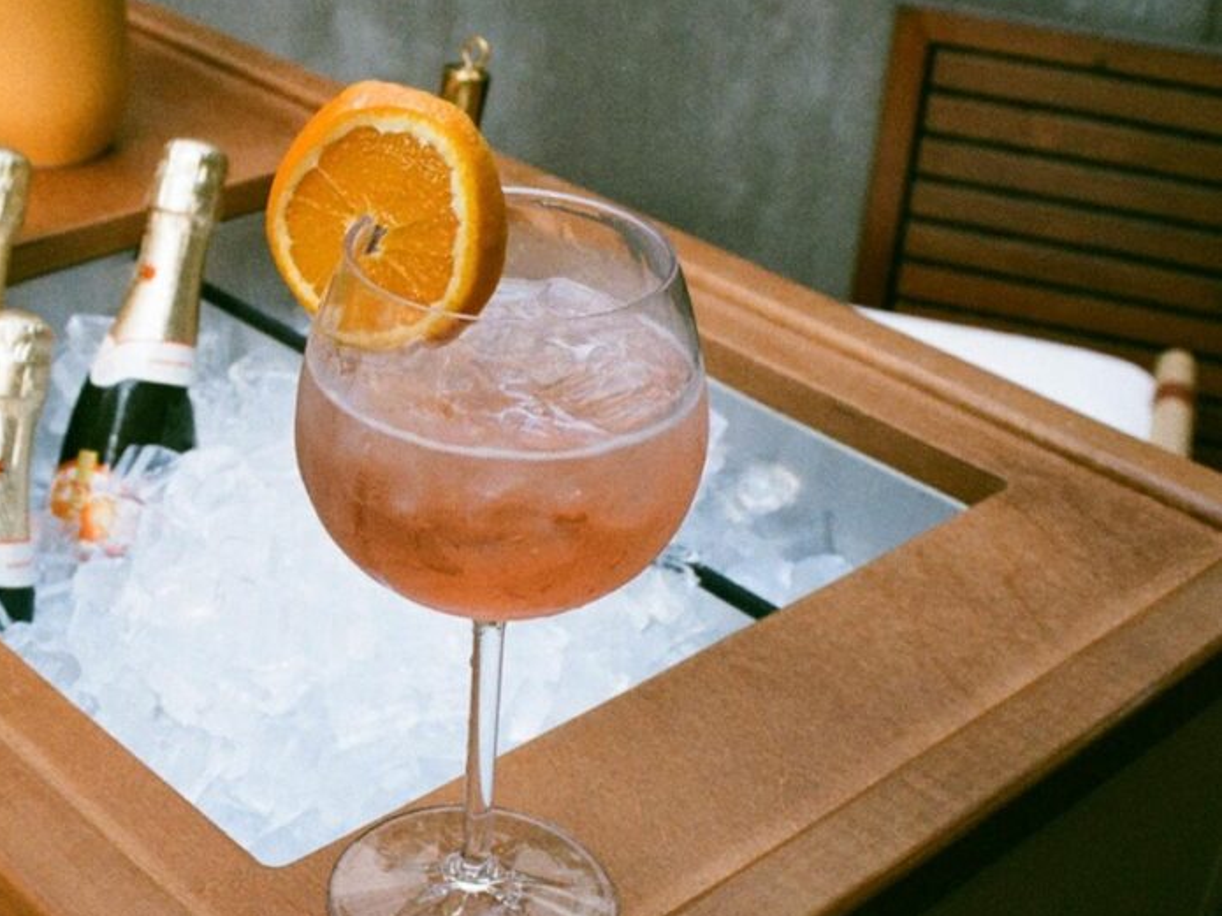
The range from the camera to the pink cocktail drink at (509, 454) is 67.6 centimetres.
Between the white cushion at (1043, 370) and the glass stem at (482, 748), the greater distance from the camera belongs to the white cushion.
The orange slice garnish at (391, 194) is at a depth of 71.7 centimetres.
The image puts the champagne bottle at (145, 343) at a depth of 96.5 centimetres.
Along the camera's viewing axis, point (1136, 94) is 160.0 centimetres out.
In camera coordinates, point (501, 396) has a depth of 68.6 centimetres.
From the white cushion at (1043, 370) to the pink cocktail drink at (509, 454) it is 71.0 centimetres.
